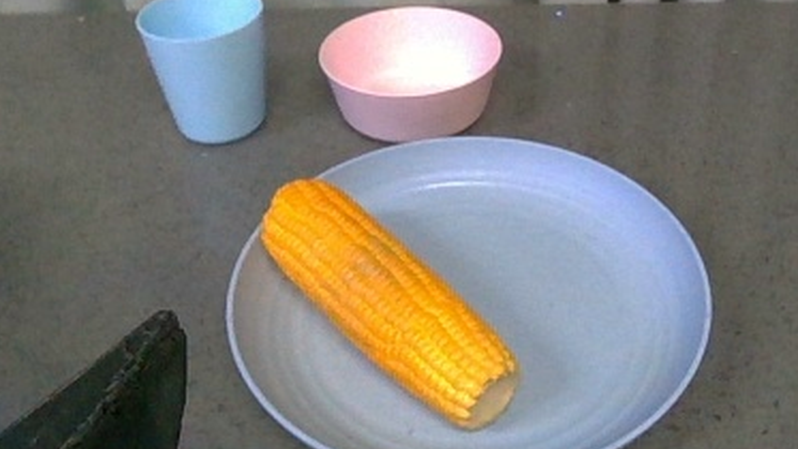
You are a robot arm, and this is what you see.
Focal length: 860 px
Going to the corn and then back again, does the gripper move rightward first, in the camera's view?
=> no
Suppose the plate @ (x=557, y=246) gets nudged to the left in the picture; would it end up more centred?
=> yes
